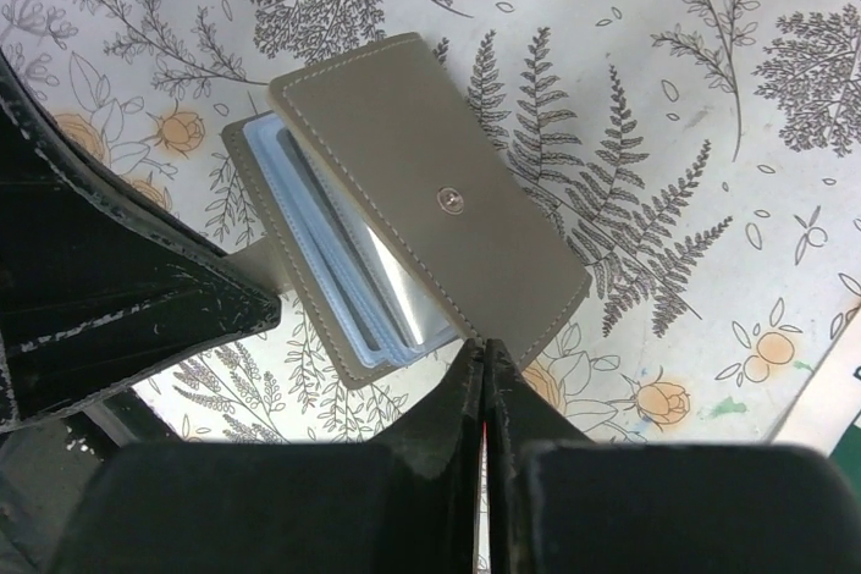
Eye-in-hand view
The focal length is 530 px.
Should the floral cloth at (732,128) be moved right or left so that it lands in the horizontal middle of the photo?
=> left
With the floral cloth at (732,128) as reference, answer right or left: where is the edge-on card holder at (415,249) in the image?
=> left
